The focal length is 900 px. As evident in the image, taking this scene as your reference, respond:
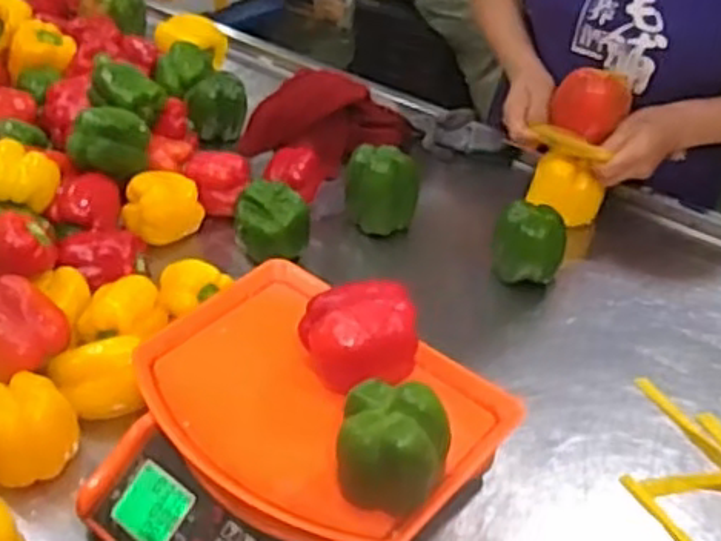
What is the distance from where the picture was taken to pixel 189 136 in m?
1.19

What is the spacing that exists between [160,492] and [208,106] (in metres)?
0.65

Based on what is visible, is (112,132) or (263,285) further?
(112,132)

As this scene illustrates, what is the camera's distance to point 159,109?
1142 millimetres

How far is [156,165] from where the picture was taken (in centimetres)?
110.0

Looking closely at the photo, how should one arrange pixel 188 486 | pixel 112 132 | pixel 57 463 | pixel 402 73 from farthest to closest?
pixel 402 73 → pixel 112 132 → pixel 57 463 → pixel 188 486

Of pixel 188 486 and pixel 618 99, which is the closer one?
pixel 188 486

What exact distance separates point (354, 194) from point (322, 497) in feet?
1.59

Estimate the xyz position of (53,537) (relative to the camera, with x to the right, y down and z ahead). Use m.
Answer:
(-0.281, 0.244, 0.815)

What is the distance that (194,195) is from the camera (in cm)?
107.0

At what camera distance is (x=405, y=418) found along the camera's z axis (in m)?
0.63

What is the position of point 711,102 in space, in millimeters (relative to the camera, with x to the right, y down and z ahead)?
(426, -205, 1093)

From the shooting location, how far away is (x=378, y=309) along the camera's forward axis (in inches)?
28.25

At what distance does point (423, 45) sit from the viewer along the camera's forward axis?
8.010ft

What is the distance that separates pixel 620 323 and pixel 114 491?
1.911ft

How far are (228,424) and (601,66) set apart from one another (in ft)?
2.20

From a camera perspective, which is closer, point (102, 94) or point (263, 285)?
point (263, 285)

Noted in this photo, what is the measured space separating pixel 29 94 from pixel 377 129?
48.6 centimetres

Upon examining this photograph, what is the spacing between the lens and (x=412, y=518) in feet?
2.11

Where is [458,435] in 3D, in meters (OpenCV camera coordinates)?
(0.079, 0.133, 0.720)

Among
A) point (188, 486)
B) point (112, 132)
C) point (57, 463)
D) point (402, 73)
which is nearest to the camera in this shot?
point (188, 486)

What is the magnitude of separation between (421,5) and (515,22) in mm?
1142

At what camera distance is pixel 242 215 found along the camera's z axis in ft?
3.42
